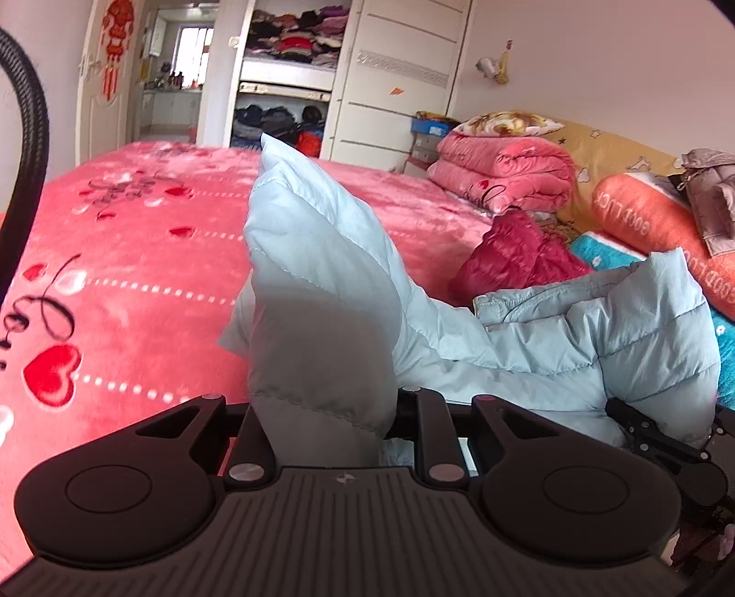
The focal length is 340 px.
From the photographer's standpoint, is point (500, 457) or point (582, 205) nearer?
point (500, 457)

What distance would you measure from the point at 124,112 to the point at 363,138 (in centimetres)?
199.4

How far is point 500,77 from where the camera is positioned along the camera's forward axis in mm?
1762

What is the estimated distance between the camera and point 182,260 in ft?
1.515

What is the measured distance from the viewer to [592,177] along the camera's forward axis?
1158 millimetres

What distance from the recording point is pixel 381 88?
219.3 cm

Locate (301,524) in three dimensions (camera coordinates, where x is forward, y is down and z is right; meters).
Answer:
(0.046, 0.038, -0.008)

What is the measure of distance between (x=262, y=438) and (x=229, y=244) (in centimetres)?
50.5

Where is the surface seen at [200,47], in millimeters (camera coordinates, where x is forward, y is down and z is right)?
(2973, -2875, -1757)

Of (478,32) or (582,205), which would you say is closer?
(582,205)

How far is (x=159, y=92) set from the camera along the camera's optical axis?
3057mm

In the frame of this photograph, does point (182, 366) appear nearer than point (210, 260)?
Yes

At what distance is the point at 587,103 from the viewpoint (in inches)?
49.50

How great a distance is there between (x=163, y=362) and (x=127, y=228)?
0.341 m

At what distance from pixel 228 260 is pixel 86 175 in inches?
25.29

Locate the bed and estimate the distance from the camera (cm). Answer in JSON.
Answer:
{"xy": [138, 257], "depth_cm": 43.7}

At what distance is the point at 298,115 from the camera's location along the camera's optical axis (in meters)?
2.387

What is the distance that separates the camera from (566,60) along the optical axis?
132.2 cm

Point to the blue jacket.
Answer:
(528, 349)
